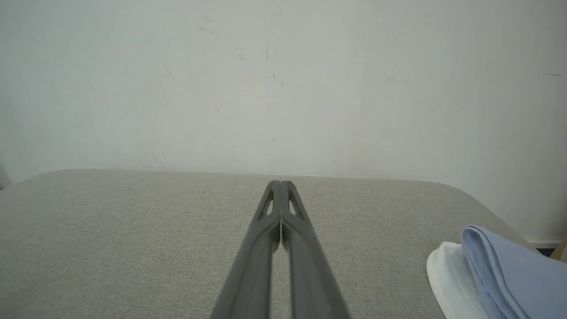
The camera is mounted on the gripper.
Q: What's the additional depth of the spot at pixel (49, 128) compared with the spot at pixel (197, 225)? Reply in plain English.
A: It's 379 mm farther away.
